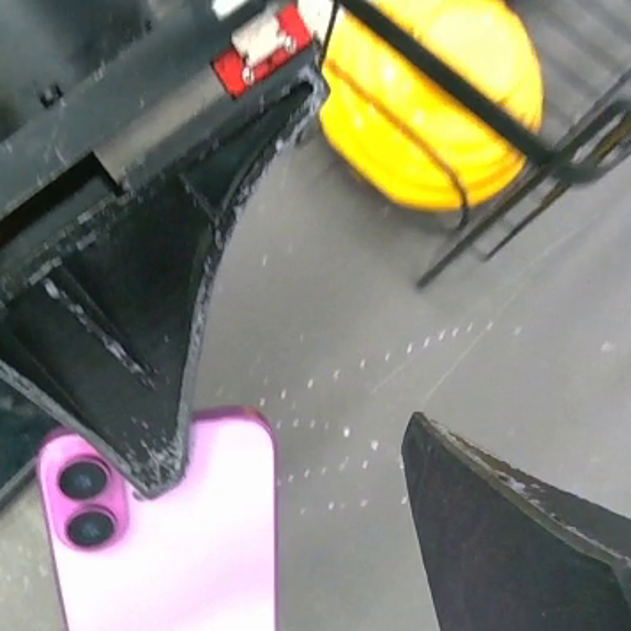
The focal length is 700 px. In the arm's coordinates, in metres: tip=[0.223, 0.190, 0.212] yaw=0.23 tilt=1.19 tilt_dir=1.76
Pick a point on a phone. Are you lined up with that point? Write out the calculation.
Phone: at (167, 577)
Going straight down, the gripper lands at: (184, 465)
Error right in the picture ≈ -0.003 m
Error up in the picture ≈ -0.030 m
Picture right, in the arm's axes = (cos(yaw), sin(yaw)) = (cos(0.23), sin(0.23)) = (0.974, 0.228)
Picture up, in the arm's axes = (-sin(yaw), cos(yaw)) = (-0.228, 0.974)
Move = error right * picture right + error up * picture up = -0.003 * (0.974, 0.228) + (-0.030) * (-0.228, 0.974) = (0.004, -0.030) m
Goal = tip + move = (0.223, 0.190) + (0.004, -0.030) = (0.227, 0.160) m
Length of the move = sqrt(0.004^2 + (-0.030)^2) = 0.030 m
Lined up (within 0.02 m)? 0.030 >= 0.02, so no
